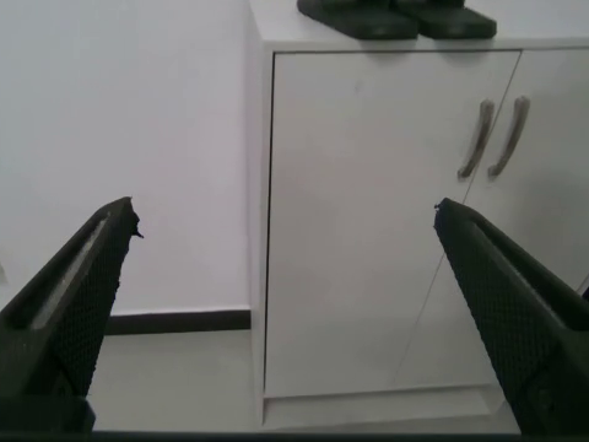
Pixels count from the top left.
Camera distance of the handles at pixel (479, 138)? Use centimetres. Close to 33.4cm.
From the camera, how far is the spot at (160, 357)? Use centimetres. 66.0cm from the camera.
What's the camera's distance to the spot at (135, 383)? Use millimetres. 627mm from the camera.
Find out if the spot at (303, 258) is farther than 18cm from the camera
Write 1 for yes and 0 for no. 1
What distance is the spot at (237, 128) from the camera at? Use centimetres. I'd say 50.8cm.
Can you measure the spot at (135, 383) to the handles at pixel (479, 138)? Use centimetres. Roughly 60.2cm in a straight line.
